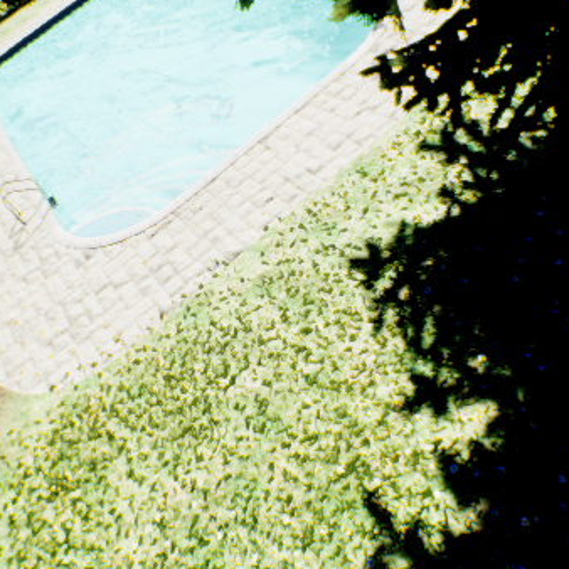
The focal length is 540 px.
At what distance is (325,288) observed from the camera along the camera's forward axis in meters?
8.40

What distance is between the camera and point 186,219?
35.4ft

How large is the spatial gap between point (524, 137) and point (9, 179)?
1376cm

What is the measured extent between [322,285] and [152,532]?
163 inches

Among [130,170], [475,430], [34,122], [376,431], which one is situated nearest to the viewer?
[475,430]

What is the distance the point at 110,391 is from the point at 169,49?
769 inches

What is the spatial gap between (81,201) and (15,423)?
10111 millimetres

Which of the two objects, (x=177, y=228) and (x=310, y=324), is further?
(x=177, y=228)

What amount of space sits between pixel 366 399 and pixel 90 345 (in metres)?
5.20

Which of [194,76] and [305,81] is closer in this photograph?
[305,81]

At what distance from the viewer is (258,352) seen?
8174 mm

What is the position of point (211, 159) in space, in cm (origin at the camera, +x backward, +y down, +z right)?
(-1502, -363, -212)

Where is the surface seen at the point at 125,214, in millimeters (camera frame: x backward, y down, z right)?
(-11919, -1623, -3650)

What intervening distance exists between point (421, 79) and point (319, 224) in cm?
400

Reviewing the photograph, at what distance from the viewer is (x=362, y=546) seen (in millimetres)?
6102

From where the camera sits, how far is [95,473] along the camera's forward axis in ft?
25.8

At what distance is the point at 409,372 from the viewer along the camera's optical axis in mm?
7128

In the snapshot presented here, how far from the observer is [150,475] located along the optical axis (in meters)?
7.62

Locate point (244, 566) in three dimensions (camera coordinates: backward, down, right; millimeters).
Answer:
(-6476, 3197, -485)

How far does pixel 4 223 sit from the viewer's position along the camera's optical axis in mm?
13740

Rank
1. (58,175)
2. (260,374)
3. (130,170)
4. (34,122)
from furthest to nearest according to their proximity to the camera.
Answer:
(34,122) → (58,175) → (130,170) → (260,374)

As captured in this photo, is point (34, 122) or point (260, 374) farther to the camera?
point (34, 122)

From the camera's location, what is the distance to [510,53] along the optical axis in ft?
12.6
